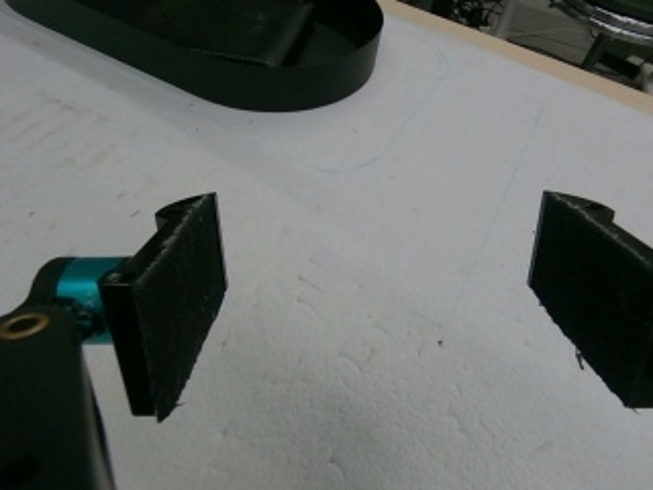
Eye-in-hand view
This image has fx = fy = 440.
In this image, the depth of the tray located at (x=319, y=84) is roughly 26.2 centimeters.
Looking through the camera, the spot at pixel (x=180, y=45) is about 24.9 centimeters away.
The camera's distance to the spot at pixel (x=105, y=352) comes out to 16.9 centimeters.
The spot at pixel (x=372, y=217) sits 22.5 centimeters from the camera.
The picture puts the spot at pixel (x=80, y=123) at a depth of 24.3 centimeters.
